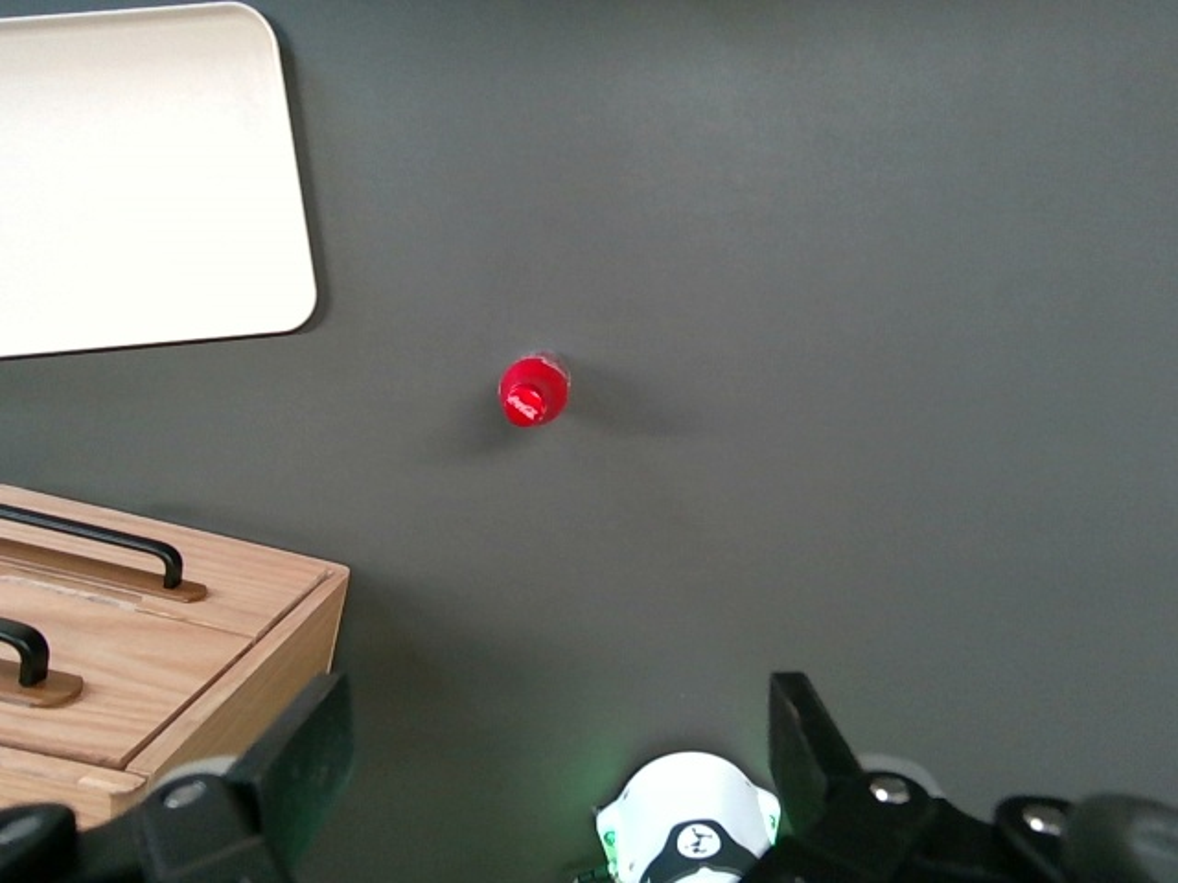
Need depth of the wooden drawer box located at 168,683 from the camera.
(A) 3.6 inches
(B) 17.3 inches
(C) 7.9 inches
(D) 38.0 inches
(B)
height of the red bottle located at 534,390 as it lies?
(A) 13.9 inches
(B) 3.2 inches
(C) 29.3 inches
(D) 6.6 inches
(D)
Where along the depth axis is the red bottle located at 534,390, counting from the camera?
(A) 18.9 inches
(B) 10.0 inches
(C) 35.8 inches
(A)
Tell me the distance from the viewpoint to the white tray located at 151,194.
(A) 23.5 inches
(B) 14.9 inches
(A)
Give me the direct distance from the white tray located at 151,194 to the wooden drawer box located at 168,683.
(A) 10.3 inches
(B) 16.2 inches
(B)
